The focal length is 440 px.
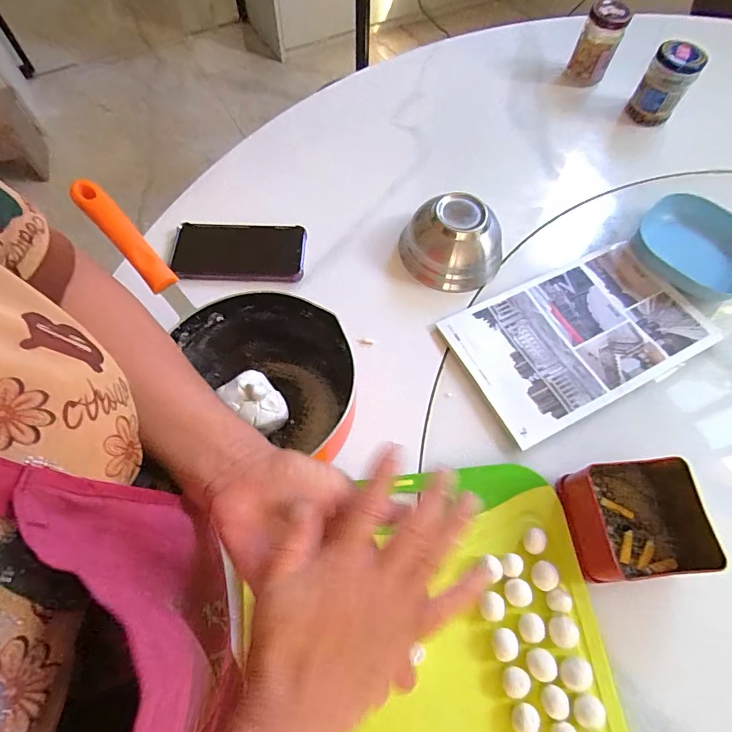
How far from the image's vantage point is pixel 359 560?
0.243 m

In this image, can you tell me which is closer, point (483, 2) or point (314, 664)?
point (314, 664)

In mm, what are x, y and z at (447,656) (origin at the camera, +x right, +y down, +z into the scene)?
(67, 238, 362)

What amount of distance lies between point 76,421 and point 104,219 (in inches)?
11.54

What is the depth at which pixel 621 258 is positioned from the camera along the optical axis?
21.85 inches

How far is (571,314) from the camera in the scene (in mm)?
519

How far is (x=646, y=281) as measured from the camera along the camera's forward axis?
543 mm

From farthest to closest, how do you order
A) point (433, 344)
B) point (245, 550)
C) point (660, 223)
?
point (660, 223), point (433, 344), point (245, 550)

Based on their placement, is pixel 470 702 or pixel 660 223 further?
pixel 660 223

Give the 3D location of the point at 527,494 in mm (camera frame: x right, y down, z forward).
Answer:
(153, 122, 420)

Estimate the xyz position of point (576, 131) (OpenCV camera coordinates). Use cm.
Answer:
(34.6, -38.7, 72.8)

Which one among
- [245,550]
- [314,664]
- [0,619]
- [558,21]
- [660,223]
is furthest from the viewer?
[558,21]

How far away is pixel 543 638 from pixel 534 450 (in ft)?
0.533

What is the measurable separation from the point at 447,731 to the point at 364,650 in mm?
187

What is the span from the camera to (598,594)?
1.286 feet

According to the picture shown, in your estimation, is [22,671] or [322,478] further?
[322,478]

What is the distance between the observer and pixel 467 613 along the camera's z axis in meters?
0.371

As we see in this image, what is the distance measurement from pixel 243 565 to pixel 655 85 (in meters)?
0.807

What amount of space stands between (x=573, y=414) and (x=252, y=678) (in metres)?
0.378

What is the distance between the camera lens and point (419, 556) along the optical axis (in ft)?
0.821

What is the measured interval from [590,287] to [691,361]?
135 millimetres

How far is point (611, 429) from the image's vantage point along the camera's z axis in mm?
458

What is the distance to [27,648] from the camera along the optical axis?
161 mm
